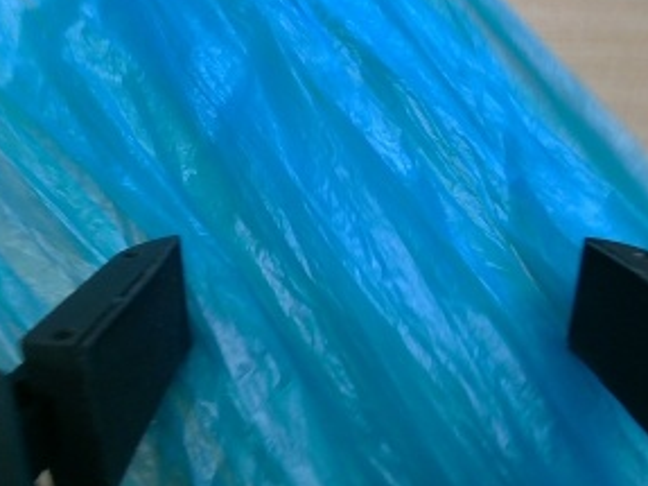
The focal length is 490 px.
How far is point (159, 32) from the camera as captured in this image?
0.434 ft

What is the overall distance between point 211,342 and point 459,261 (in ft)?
0.18

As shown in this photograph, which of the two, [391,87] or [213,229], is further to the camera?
[391,87]

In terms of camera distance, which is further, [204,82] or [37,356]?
[204,82]

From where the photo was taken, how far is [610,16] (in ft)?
0.50

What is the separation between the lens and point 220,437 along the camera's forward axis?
0.09 meters

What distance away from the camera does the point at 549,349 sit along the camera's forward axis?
0.10m

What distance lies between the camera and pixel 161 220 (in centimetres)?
10.1

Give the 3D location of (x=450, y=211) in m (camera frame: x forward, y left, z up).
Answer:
(0.124, -0.032, 0.008)

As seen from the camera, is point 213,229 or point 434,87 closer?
point 213,229

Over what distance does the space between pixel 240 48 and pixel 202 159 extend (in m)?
0.05

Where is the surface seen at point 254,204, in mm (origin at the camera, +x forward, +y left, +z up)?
(104, 15, 8)

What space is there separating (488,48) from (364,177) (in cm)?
6.3

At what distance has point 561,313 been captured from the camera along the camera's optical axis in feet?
0.34

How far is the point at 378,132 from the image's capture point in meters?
0.13

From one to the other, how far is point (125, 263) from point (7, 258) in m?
0.05

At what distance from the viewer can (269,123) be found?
0.13 m
